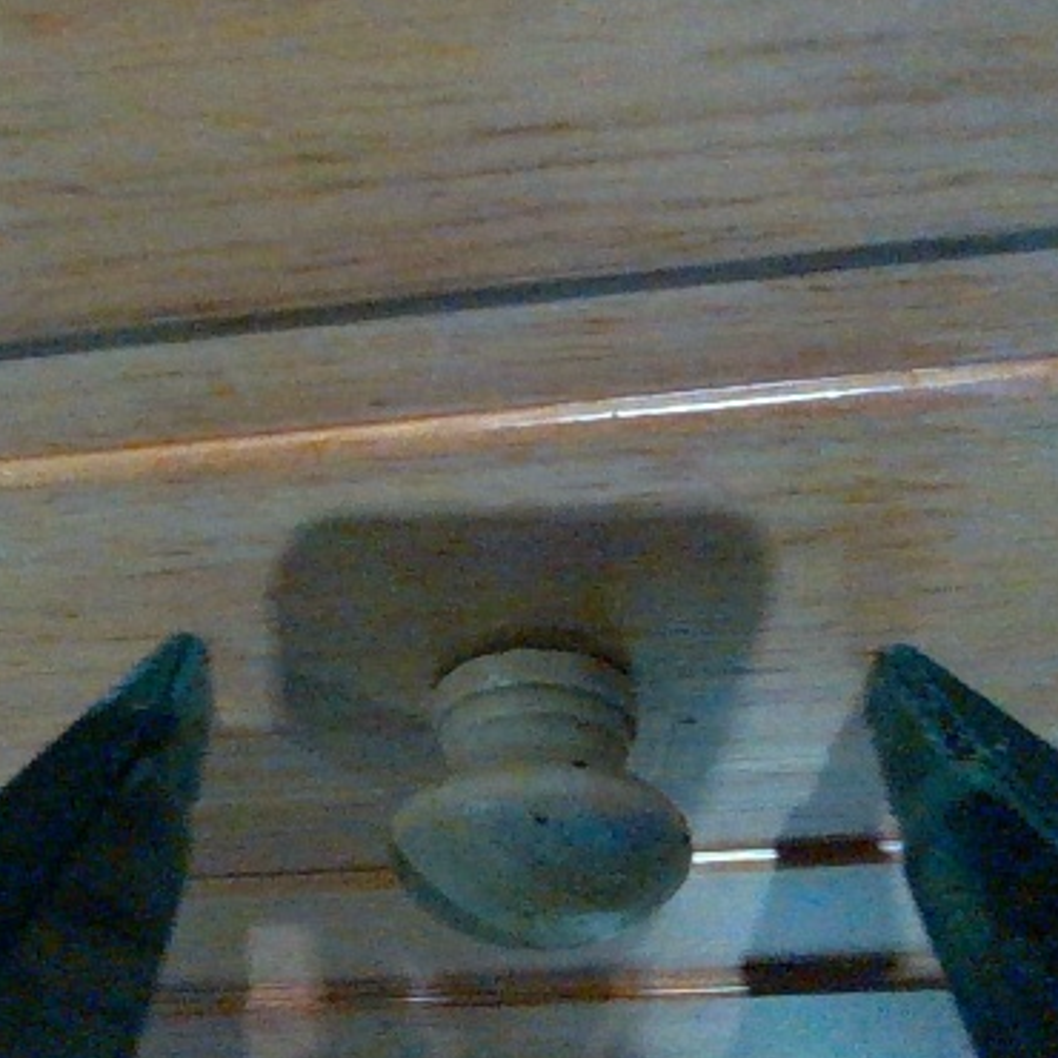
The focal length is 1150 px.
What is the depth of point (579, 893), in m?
0.092
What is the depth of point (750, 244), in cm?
7.4
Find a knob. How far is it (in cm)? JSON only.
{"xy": [541, 847], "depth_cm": 9.1}
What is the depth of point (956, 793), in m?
0.085
